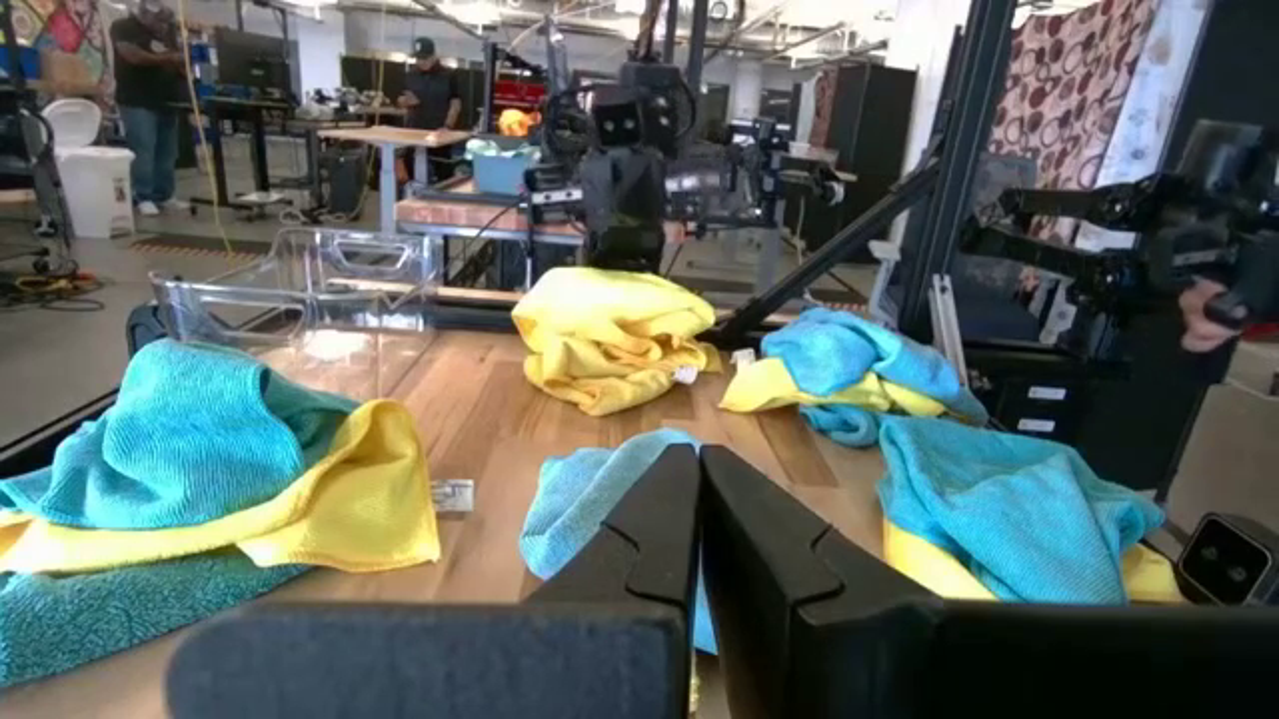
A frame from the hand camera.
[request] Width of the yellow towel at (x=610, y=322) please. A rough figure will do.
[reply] 0.17 meters
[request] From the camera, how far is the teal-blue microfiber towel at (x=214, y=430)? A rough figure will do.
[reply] 0.33 meters
